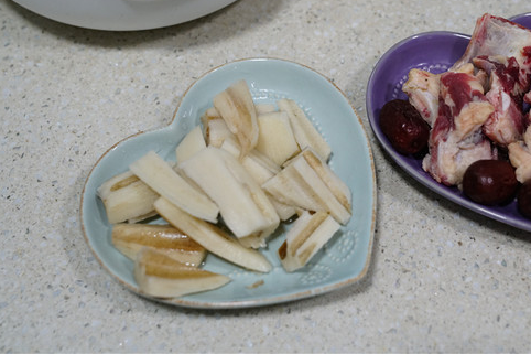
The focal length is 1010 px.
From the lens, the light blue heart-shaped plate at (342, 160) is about 57.3 centimeters away.
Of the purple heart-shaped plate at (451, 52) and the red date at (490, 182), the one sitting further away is the purple heart-shaped plate.
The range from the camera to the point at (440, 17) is 66.8 centimeters.
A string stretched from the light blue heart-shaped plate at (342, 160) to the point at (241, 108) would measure 6.4 centimeters.
